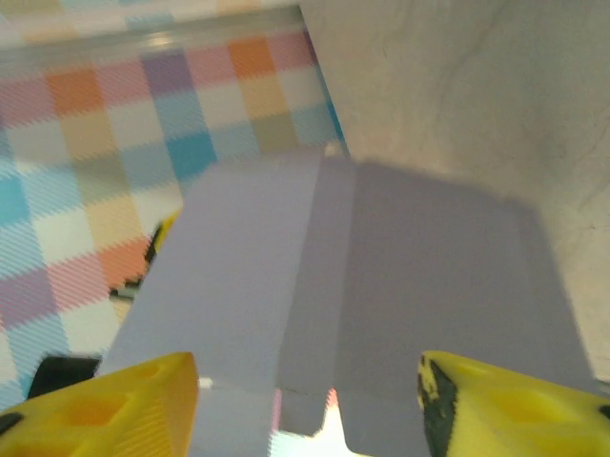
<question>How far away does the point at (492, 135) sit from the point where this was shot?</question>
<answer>It's roughly 39.7 cm from the lens.</answer>
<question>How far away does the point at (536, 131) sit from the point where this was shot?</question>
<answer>It's roughly 34.7 cm from the lens.</answer>
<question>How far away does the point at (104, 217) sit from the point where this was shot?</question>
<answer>It's roughly 69.6 cm from the lens.</answer>
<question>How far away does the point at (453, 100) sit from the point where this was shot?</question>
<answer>It's roughly 43.6 cm from the lens.</answer>
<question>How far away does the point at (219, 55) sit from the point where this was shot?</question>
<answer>It's roughly 77.5 cm from the lens.</answer>
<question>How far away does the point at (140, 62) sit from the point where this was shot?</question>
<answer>It's roughly 73.8 cm from the lens.</answer>
